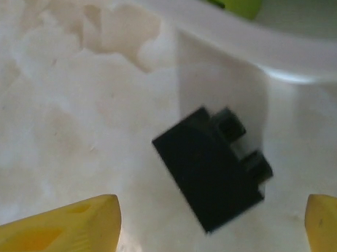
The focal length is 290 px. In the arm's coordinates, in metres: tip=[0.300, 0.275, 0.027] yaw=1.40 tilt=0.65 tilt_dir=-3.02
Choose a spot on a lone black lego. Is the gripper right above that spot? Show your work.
Lone black lego: pixel (211, 167)
Going straight down, the gripper lands at: (213, 209)
Gap right in the picture: about 0.003 m
Gap up in the picture: about 0.015 m
Picture right, in the arm's axes = (cos(yaw), sin(yaw)) = (cos(1.40), sin(1.40)) = (0.170, 0.985)
Picture up, in the arm's axes = (-sin(yaw), cos(yaw)) = (-0.985, 0.170)
Move = gap right * picture right + gap up * picture up = 0.003 * (0.170, 0.985) + 0.015 * (-0.985, 0.170) = (-0.014, 0.006) m
Goal = tip + move = (0.300, 0.275) + (-0.014, 0.006) = (0.286, 0.281) m
Length of the move = sqrt((-0.014)^2 + 0.006^2) = 0.015 m
Lined up (within 0.02 m)? 0.015 < 0.02, so yes
